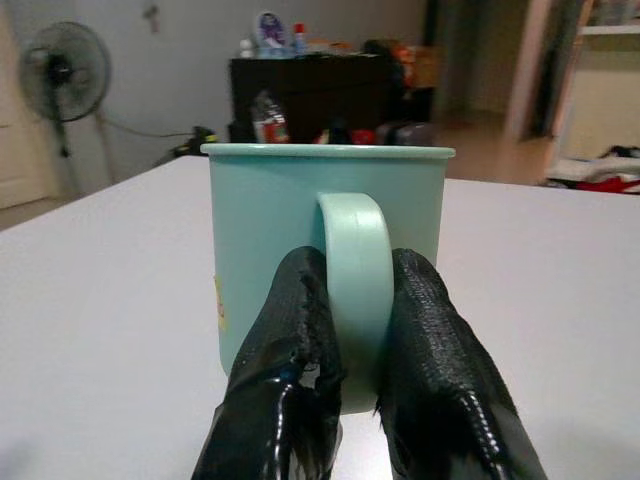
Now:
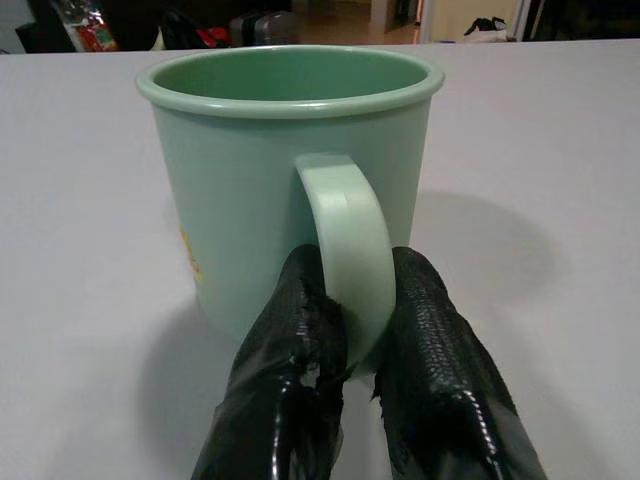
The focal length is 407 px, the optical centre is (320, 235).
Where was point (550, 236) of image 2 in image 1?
[576, 335]
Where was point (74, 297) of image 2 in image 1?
hidden
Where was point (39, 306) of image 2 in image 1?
hidden
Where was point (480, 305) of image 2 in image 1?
[522, 358]
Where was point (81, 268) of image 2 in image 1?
hidden
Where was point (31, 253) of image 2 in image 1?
hidden
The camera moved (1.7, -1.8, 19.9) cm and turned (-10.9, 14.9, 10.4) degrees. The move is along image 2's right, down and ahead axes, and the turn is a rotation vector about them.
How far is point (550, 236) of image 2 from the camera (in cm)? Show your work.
Same point in image 1: (576, 335)
Lens distortion: small
Without the rotation = (576, 335) rotated by (10.9, -14.9, -10.4) degrees = (449, 216)
Parallax in x = 449 − 550 = -101 px
Pixels from centre = 449 − 320 = 129 px
Depth = (focal length × move right − pixels from centre × move ahead) ÷ parallax = (407 × 1.7 − 129 × 19.9) ÷ (-101) = (691.9 − 2567.1) ÷ (-101) = -1875.2 ÷ (-101) = 18.6 cm
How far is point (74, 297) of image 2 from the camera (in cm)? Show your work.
Same point in image 1: hidden, so can't triangulate
Estimated depth ≈ 16.1 cm
